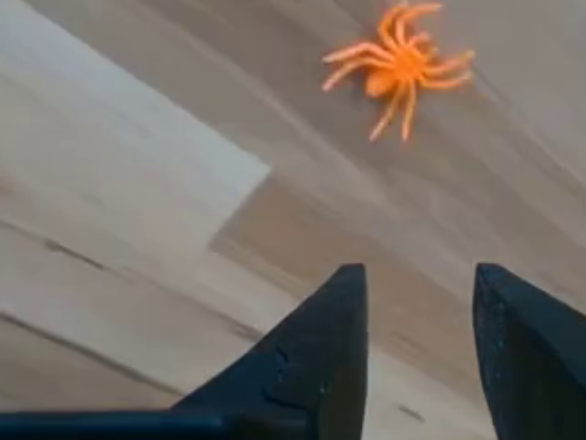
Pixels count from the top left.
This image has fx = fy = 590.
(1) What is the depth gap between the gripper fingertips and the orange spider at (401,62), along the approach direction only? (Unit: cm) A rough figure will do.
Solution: 5
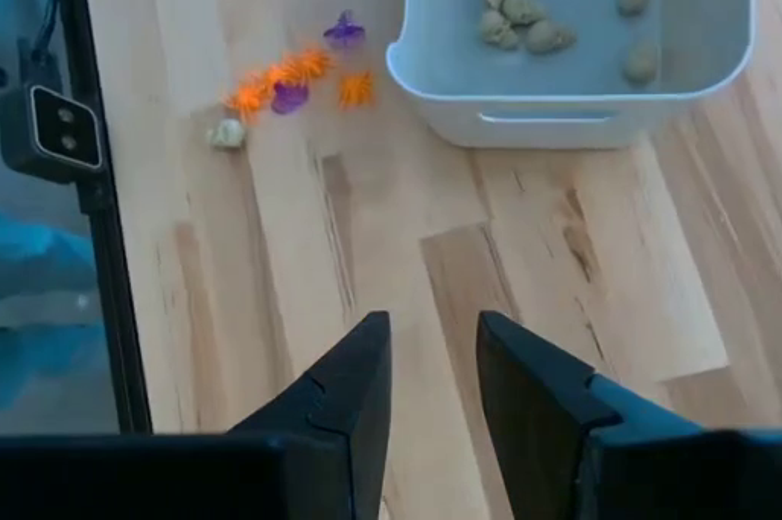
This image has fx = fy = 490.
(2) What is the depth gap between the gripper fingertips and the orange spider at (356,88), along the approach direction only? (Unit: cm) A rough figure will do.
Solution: 21
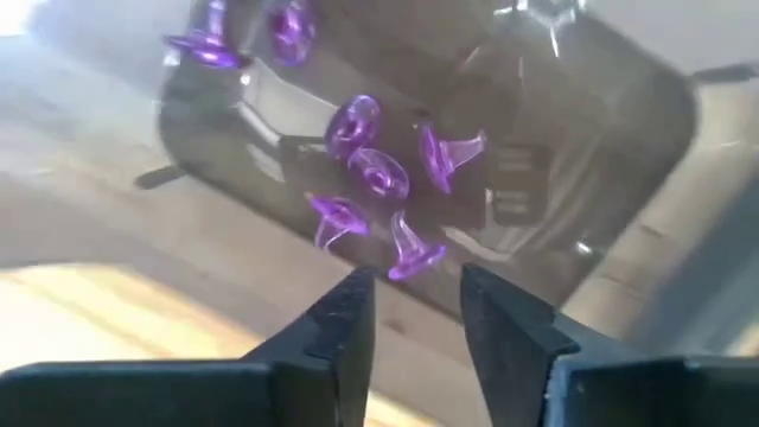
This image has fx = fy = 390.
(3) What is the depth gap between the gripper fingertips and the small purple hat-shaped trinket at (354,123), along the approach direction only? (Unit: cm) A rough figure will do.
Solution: 5
